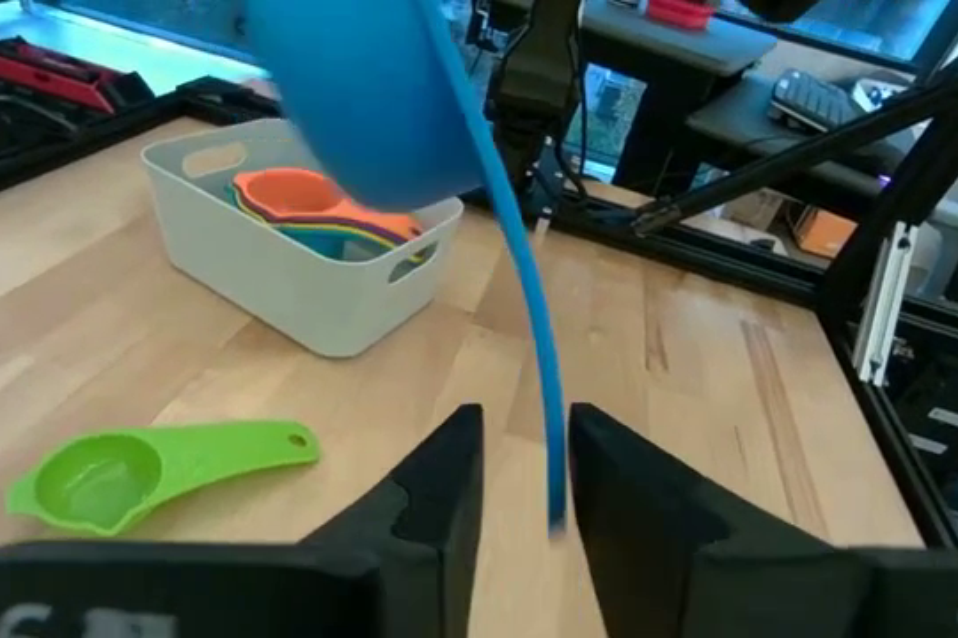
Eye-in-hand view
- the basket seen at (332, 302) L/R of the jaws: Left.
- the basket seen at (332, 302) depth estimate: 346mm.
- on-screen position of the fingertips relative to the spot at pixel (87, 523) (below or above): Above.
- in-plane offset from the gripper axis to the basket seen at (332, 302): 94mm to the left, 50mm down.
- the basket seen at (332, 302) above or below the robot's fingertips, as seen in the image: Above.
